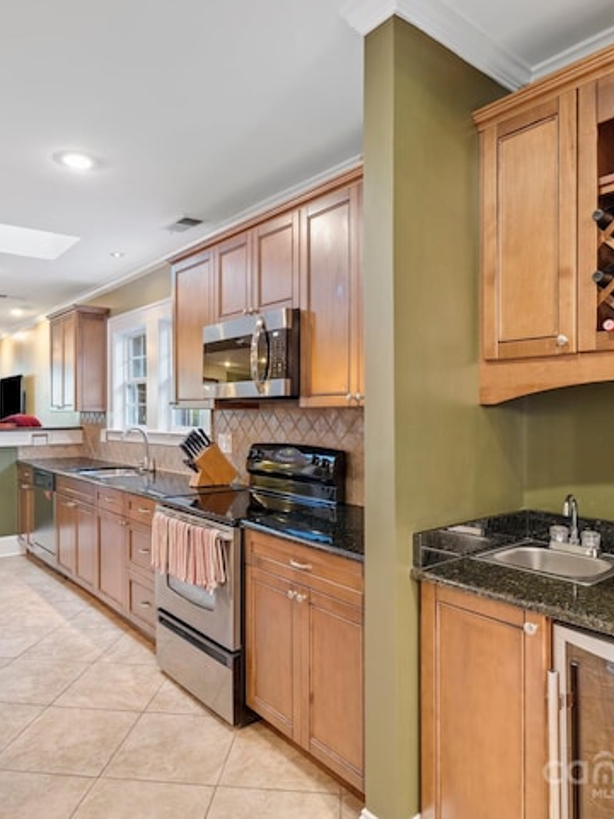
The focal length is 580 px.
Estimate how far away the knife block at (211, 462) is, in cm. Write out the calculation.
Edge pixels: (192, 475), (237, 474)
Actual size ≈ 27.4 cm
Size in the image = √((237 - 192)² + (475 - 474)²) = 45 px
Depth = focal length × actual size / size in the image = 580 × 27.4 / 45 = 353.2 cm
